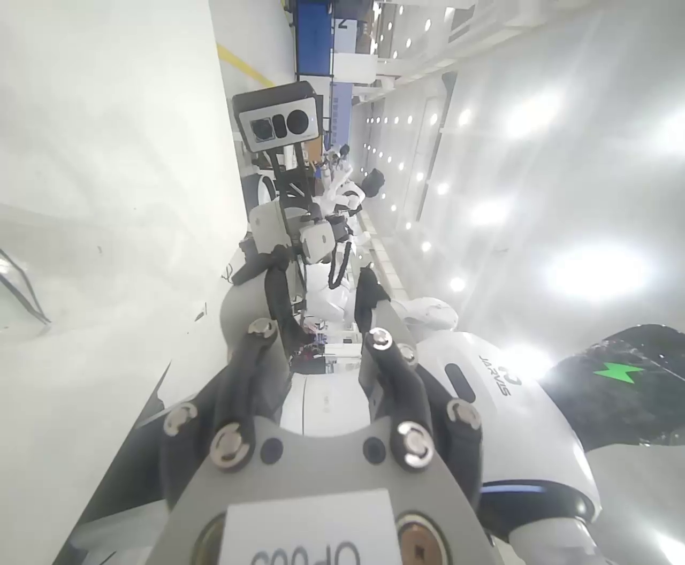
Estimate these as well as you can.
Query: I want the depth gap: how far behind the point at (612, 309) is the point at (430, 221)?
A: 15.0 ft
B: 24.6 ft
C: 40.3 ft
D: 9.2 ft
Result: D
Query: How far does the camera sit from the point at (577, 222)?
A: 11.4 ft
B: 22.3 ft
Result: A
Query: How much distance separates the camera from the point at (214, 386)?
A: 0.6 ft
B: 0.3 ft
C: 2.6 ft
D: 1.2 ft
Result: B
Query: From the camera's point of view, which is nearer: the point at (435, 272) or the point at (545, 534)?
A: the point at (545, 534)
B: the point at (435, 272)
Result: A
Query: What's the distance to the point at (565, 79) from the camera position?
A: 4.9 ft
B: 11.5 ft
C: 7.5 ft
Result: B
Query: dist the point at (565, 79) to the point at (435, 272)?
A: 25.3 ft
B: 12.3 ft
C: 6.0 ft
Result: B
